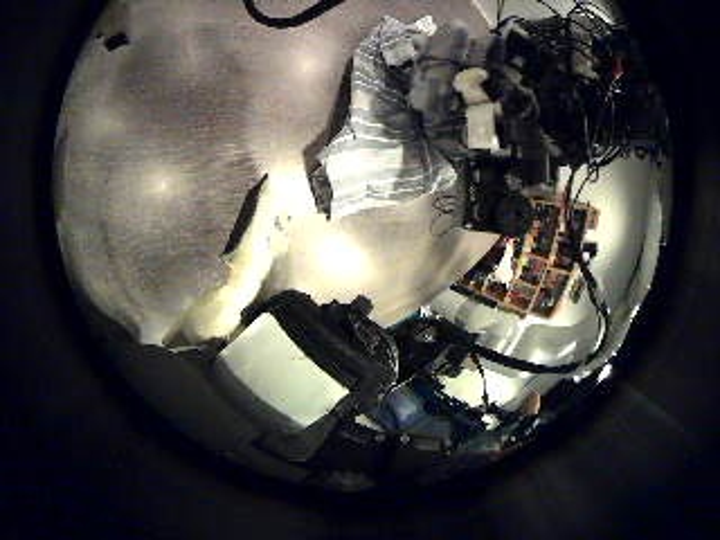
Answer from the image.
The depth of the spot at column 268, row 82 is 5.7 in.
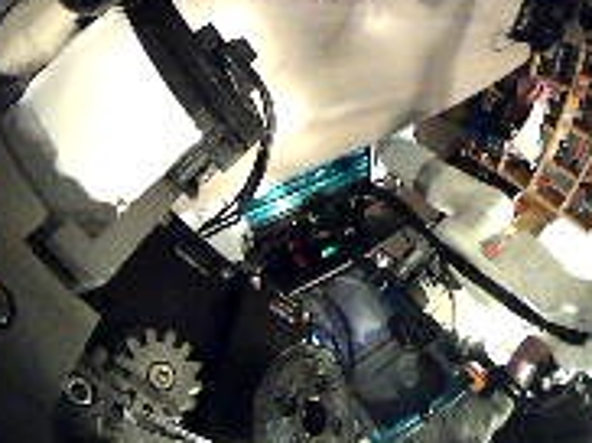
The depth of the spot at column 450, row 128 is 73.3 in.
